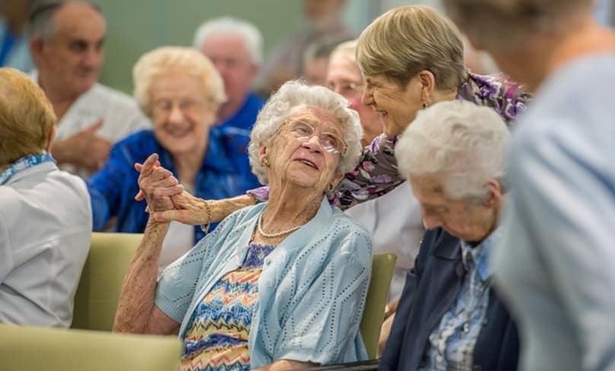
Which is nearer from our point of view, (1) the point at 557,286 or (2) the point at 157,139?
(1) the point at 557,286

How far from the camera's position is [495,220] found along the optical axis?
424cm

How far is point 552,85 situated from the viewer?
2.41 meters

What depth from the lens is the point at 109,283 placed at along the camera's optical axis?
5.83 metres

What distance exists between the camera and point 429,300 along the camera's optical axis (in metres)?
4.49

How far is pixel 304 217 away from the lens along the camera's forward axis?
17.5 ft

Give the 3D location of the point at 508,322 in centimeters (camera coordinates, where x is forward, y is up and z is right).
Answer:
(414, -30, 44)

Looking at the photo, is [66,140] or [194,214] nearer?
[194,214]

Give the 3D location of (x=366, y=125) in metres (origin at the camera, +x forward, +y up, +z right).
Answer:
(6.57, 0.21, 0.20)

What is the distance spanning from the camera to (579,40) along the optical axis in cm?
256

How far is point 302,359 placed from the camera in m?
4.78

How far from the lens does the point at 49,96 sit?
31.5 feet

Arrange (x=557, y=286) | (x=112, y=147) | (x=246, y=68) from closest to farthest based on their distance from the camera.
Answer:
(x=557, y=286) < (x=112, y=147) < (x=246, y=68)

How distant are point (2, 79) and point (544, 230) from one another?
3.51m

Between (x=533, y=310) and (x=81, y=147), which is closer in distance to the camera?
(x=533, y=310)

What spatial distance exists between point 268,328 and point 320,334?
18 cm

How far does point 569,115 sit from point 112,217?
5.54 m

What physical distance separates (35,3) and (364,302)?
23.3ft

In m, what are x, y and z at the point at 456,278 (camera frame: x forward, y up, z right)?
(4.44, -0.22, 0.35)

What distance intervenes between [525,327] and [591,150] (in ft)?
1.24

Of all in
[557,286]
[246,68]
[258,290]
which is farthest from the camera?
[246,68]

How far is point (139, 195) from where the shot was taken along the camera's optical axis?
5.42 m

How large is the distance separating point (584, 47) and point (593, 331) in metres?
0.45
